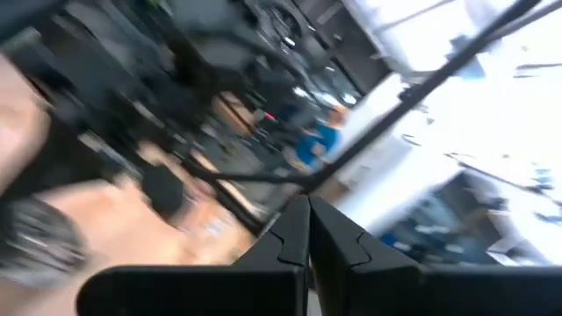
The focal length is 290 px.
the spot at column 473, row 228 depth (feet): 13.5
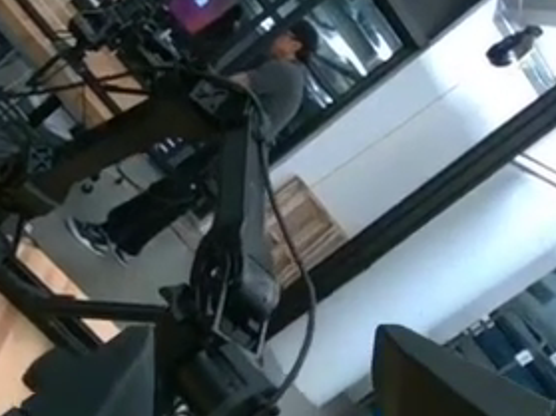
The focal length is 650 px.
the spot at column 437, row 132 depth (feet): 17.3
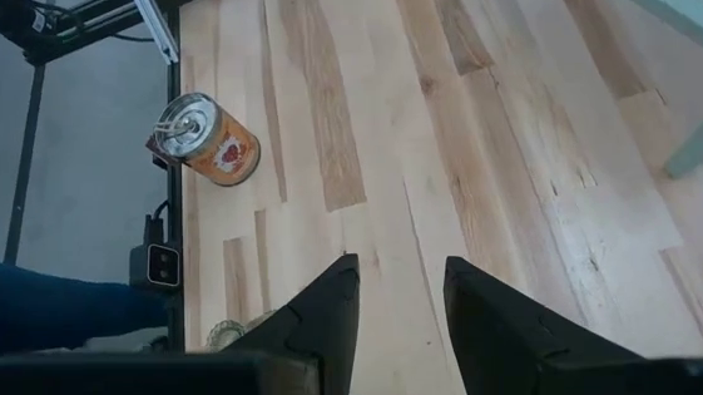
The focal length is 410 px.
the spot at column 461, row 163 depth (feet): 1.4
